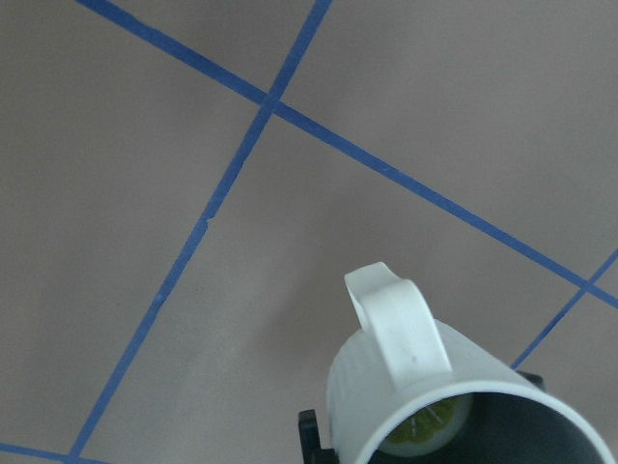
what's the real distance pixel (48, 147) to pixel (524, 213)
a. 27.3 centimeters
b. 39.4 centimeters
b. 39.4 centimeters
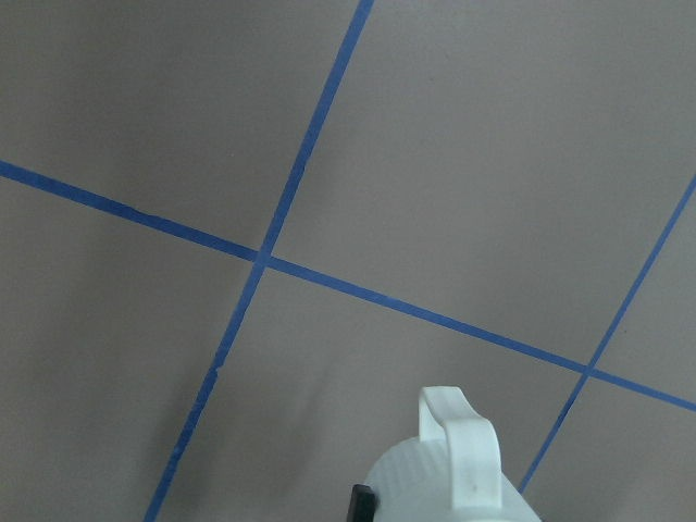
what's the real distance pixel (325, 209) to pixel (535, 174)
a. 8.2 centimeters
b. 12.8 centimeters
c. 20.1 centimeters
c. 20.1 centimeters
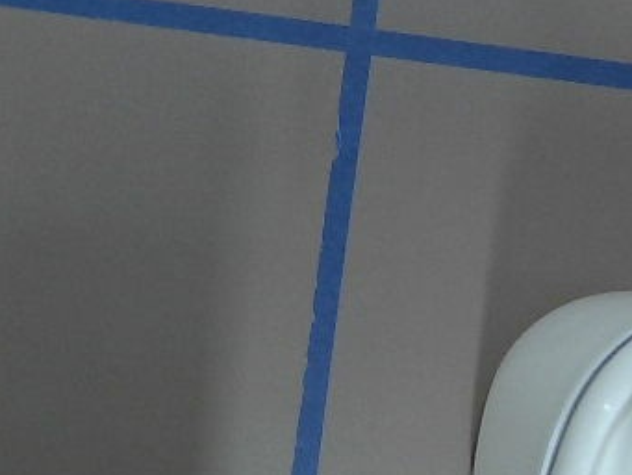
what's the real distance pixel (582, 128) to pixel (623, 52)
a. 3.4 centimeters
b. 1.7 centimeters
a. 3.4 centimeters
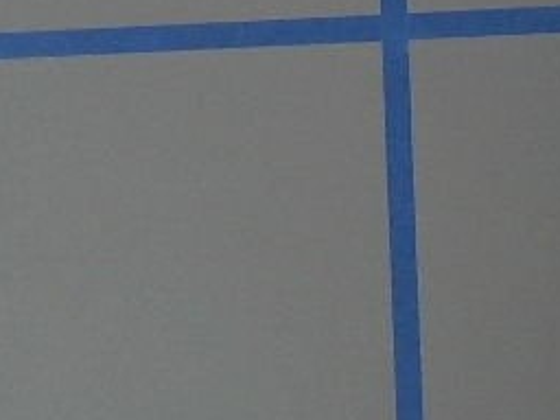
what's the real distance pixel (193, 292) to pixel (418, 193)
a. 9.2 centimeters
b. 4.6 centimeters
a. 9.2 centimeters
